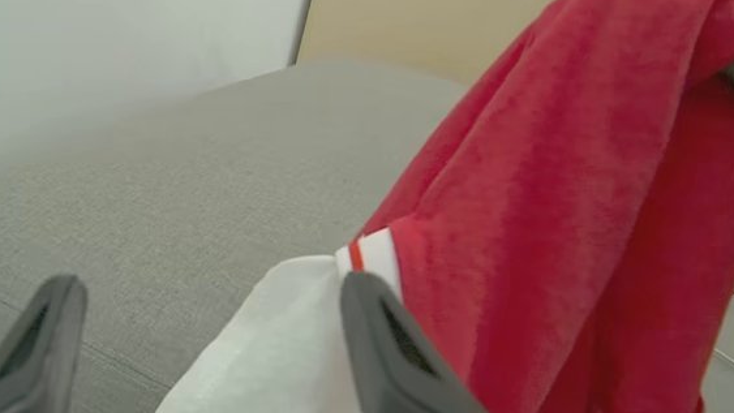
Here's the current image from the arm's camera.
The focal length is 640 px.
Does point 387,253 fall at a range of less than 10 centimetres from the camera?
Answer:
no
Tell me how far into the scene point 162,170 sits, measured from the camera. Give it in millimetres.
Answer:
Roughly 525 millimetres from the viewpoint.
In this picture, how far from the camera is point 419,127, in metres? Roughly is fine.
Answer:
Depth: 0.79 metres.
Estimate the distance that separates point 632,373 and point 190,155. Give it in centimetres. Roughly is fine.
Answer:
Straight line: 42 centimetres.
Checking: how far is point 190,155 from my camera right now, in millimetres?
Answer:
561 millimetres from the camera.
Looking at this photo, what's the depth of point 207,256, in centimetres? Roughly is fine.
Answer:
I'd say 44 centimetres.
